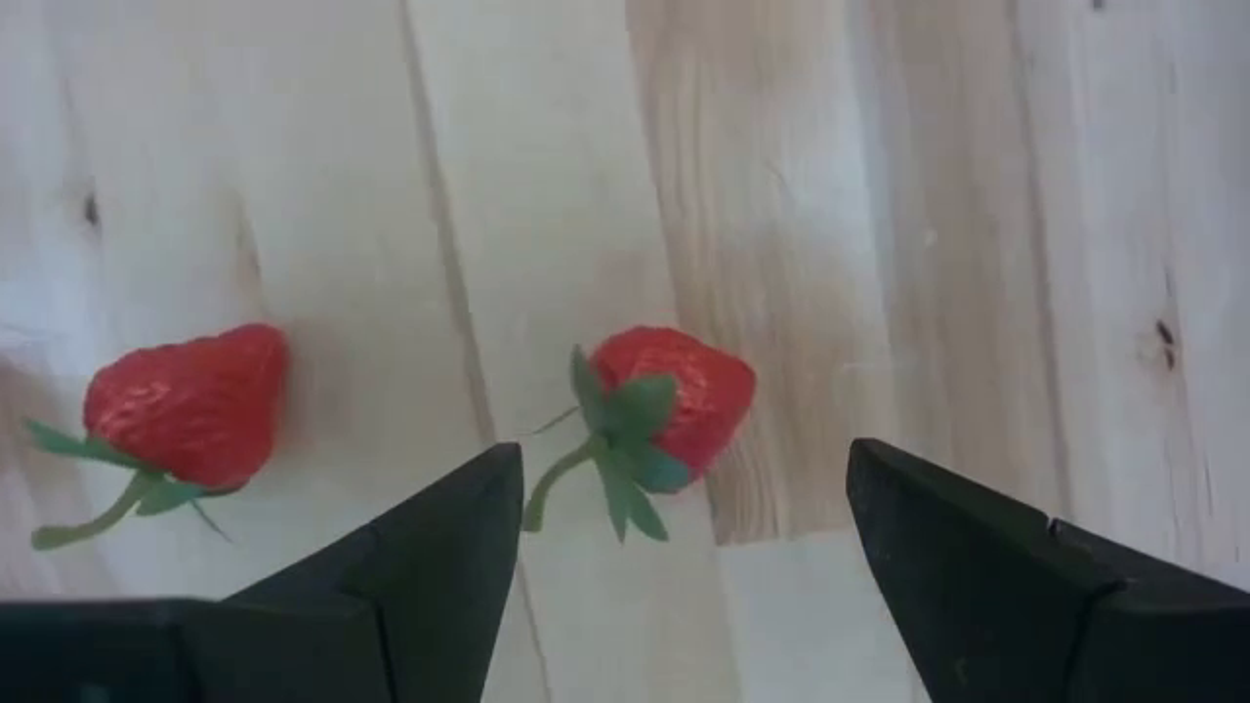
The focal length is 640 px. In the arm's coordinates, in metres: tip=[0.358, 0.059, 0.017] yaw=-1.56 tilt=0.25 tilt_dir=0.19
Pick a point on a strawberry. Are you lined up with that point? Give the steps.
Strawberry: at (661, 409)
Where the gripper would land: (687, 455)
Error right in the image ≈ -0.005 m
Error up in the image ≈ 0.008 m
Image right, in the arm's axes = (cos(yaw), sin(yaw)) = (cos(-1.56), sin(-1.56)) = (0.011, -1.000)
Image up, in the arm's axes = (-sin(yaw), cos(yaw)) = (1.000, 0.011)
Move = error right × image right + error up × image up = -0.005 × (0.011, -1.000) + 0.008 × (1.000, 0.011) = (0.008, 0.005) m
Goal = tip + move = (0.358, 0.059) + (0.008, 0.005) = (0.366, 0.064) m
Length of the move = √(0.008² + 0.005²) = 0.009 m
Lined up (within 0.02 m)? 0.009 < 0.02, so yes
